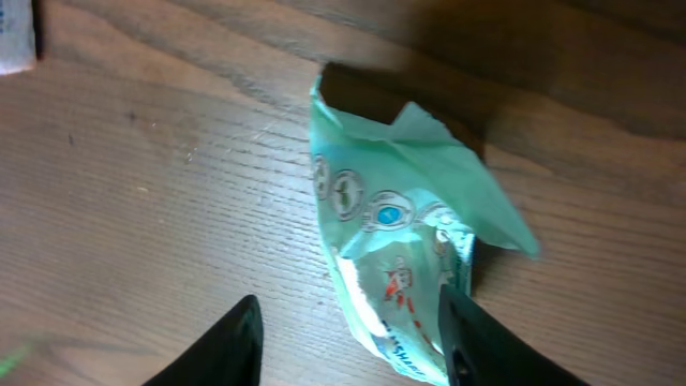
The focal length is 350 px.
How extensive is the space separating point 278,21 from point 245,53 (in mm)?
16

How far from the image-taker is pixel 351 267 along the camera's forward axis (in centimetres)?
10.6

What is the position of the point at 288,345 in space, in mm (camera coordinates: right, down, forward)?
(-28, 85, 192)

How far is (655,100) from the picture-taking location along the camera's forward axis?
0.336 feet

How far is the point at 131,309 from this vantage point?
8.11 inches

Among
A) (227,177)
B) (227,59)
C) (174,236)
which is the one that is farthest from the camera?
(174,236)

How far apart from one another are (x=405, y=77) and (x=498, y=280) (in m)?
0.092

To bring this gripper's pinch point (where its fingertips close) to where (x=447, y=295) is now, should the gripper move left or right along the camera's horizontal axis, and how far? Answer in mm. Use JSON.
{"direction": "right", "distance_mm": 27}

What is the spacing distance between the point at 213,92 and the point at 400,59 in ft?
0.227

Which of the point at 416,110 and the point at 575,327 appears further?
the point at 575,327

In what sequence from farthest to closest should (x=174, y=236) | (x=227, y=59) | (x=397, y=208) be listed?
(x=174, y=236) > (x=227, y=59) > (x=397, y=208)

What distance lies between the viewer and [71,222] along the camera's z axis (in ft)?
0.591

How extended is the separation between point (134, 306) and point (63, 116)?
0.114 meters

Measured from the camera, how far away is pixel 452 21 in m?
0.104

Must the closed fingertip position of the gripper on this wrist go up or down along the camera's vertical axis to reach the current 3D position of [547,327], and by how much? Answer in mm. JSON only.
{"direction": "down", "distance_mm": 24}

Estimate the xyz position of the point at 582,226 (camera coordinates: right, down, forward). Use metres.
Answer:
(0.088, 0.013, 0.126)

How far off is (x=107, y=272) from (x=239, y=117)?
0.437 ft

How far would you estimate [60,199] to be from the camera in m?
0.174

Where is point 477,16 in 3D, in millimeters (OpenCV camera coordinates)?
(41, -52, 102)

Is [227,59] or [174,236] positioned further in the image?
[174,236]

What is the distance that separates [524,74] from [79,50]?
160mm

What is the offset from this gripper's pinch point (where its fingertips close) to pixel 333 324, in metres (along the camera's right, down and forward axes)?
(-0.003, 0.032, 0.081)

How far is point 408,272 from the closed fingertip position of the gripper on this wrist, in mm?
28

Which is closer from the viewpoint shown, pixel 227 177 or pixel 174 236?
pixel 227 177

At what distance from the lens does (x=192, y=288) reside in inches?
7.30

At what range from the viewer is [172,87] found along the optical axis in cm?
13.2

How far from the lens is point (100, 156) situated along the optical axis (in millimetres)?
155
